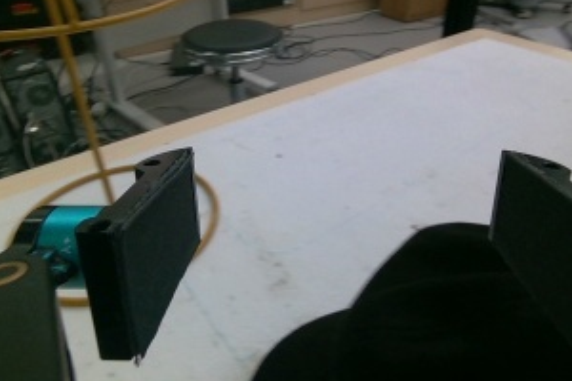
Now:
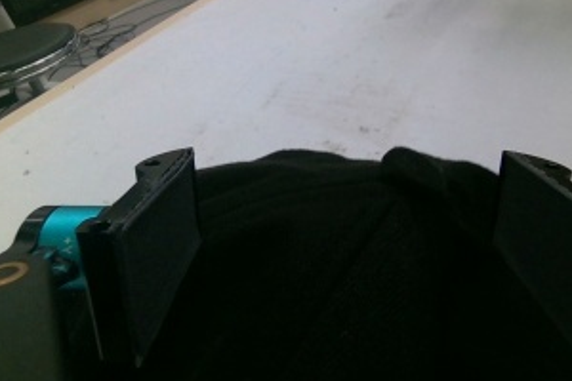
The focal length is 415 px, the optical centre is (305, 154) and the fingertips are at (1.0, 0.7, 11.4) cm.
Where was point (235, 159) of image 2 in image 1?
[466, 214]
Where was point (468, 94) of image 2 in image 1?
out of view
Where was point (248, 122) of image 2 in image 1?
[477, 184]
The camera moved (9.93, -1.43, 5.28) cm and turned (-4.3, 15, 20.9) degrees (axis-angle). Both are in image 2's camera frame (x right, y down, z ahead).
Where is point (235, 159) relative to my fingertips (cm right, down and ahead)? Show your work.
In image 1: (466, 214)
Lens distortion: small
Corrected for the turn = (466, 214) rotated by (4.3, -15, -20.9) degrees = (356, 142)
Disparity in x = 356 - 235 = 121 px
Pixels from centre = 356 - 305 = 51 px
Depth = (focal length × move right - pixels from centre × move ahead) / disparity = (415 × 9.93 - 51 × 5.28) / 121 = (4120.95 - 269.28) / 121 = 3851.67 / 121 = 31.8 cm
Right of the camera = (x - centre x) × depth / focal length = (235 - 305) × 31.8 / 415 = -5.4 cm
Down from the camera = (y - centre y) × depth / focal length = (159 - 154) × 31.8 / 415 = 0.4 cm
From the fingertips = (right, down, depth) - fingertips = (-5.4, 0.4, 31.8) - (1.0, 0.7, 11.4) = (-6.4, -0.3, 20.4) cm
Between the fingers? no
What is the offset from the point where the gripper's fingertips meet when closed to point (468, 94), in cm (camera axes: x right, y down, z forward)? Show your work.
In image 1: out of view, so can't triangulate
Estimated depth ≈ 34.3 cm
Right of the camera = (x - centre x) × depth / focal length = (468 - 305) × 34.3 / 415 = 13.5 cm
Down from the camera = (y - centre y) × depth / focal length = (94 - 154) × 34.3 / 415 = -5.0 cm
From the fingertips = (right, down, depth) - fingertips = (13.5, -5.0, 34.3) - (1.0, 0.7, 11.4) = (12.5, -5.7, 22.9) cm
Between the fingers? no
